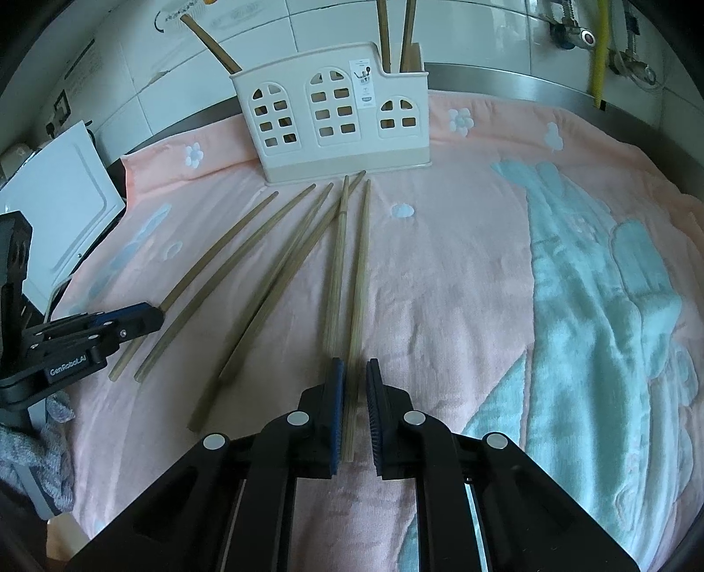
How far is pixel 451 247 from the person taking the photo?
0.17 metres

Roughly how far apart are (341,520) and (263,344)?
0.10 metres

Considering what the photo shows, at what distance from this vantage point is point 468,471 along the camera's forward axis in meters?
0.06

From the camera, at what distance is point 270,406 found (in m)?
0.12

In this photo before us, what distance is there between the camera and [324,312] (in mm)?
155

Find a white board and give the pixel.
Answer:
(57, 207)

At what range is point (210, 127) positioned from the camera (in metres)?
0.32

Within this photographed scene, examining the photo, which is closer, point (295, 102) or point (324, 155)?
point (295, 102)

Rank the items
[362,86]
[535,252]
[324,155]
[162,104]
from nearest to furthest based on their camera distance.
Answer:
[535,252] → [362,86] → [324,155] → [162,104]

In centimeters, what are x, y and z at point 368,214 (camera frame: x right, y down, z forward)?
(1.4, -6.9, 21.4)

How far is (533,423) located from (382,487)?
7.5 centimetres

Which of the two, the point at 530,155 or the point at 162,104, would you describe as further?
the point at 162,104

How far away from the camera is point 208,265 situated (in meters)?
0.21

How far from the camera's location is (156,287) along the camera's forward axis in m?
0.20

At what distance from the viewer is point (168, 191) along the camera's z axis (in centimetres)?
38.7

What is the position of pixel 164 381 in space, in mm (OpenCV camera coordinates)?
(-121, 53, 139)

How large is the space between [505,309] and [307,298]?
11.8 centimetres
